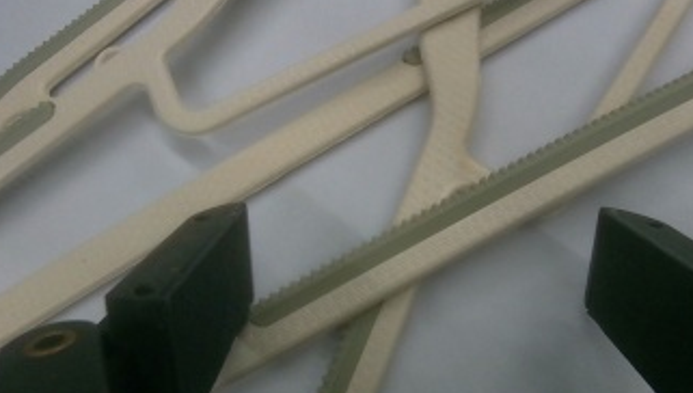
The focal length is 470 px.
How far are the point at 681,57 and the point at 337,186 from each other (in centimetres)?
9.7

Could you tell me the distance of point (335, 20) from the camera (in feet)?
0.44

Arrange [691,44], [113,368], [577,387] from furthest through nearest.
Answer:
1. [691,44]
2. [577,387]
3. [113,368]

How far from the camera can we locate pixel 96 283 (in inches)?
4.55

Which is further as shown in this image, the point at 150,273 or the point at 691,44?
the point at 691,44

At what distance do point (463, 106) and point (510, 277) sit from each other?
0.145 feet

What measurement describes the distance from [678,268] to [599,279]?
19 millimetres

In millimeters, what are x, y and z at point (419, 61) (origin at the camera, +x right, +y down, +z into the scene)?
(20, -36, 126)

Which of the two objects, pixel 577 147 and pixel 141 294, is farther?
pixel 577 147

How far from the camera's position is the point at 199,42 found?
0.451ft

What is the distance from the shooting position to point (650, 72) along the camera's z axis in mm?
118

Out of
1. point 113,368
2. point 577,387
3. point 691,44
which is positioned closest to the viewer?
point 113,368

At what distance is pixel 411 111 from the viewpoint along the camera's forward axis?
0.12 meters

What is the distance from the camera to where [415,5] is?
0.13 meters

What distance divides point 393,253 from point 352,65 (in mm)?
54

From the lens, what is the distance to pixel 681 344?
65mm

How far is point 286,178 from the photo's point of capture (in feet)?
0.40

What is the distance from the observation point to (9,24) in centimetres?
14.7

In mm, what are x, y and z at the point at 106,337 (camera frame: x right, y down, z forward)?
(-31, 19, 63)

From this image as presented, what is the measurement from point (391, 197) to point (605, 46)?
0.07 metres

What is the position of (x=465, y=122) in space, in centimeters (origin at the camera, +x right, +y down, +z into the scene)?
(3.0, -1.9, 11.7)
